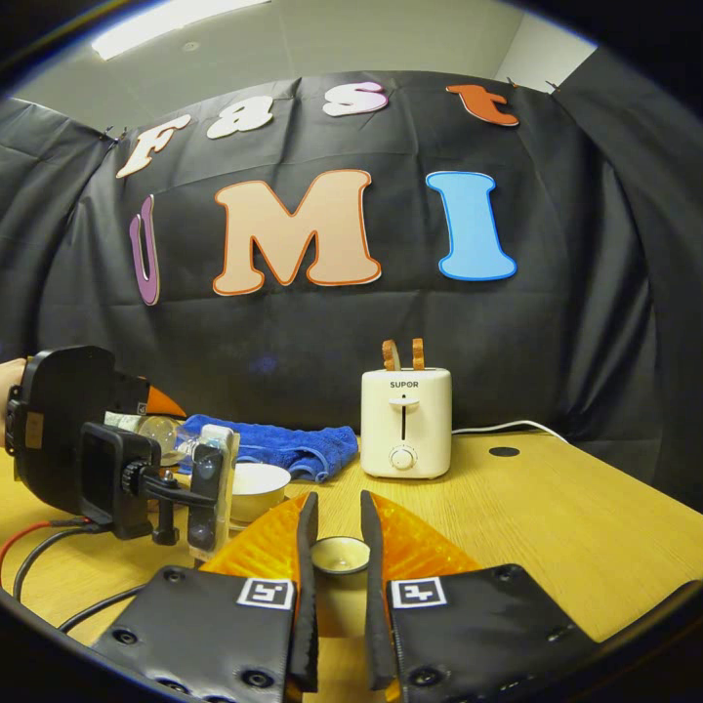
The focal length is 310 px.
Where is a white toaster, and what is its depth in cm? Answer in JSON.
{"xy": [404, 418], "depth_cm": 40.4}
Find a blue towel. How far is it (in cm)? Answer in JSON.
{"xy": [309, 452], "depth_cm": 44.9}
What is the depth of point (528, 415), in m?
0.579
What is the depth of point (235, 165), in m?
0.667
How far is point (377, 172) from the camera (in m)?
0.605
